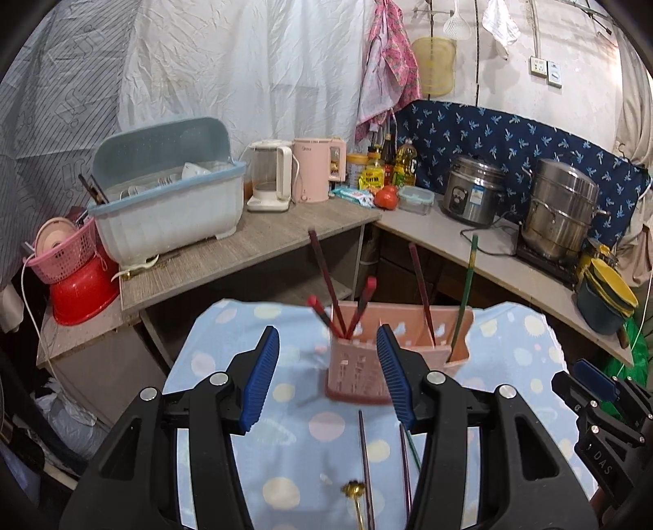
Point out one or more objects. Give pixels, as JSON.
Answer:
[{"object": "gold spoon", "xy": [355, 495]}]

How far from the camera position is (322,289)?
102.8 centimetres

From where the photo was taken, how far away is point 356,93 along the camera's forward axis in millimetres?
1002

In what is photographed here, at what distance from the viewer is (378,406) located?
1.052 ft

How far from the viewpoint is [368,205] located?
936 mm

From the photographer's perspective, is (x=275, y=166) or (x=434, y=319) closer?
(x=434, y=319)

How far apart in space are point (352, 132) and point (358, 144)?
94 millimetres

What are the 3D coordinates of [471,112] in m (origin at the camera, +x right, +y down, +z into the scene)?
(0.696, -0.734, 0.900)

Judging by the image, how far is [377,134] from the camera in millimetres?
1192

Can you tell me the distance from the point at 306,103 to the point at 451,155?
0.766 meters

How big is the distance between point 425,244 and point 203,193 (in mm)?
635

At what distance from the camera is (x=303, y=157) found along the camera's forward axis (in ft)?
2.619

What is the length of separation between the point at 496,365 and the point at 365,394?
259 millimetres

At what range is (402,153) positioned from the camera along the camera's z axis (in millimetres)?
1024

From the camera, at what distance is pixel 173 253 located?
54.3cm

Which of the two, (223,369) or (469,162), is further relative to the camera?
(469,162)

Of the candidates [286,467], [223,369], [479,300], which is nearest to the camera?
[286,467]

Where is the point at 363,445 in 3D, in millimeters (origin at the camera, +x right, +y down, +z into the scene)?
(48, 240, 269)
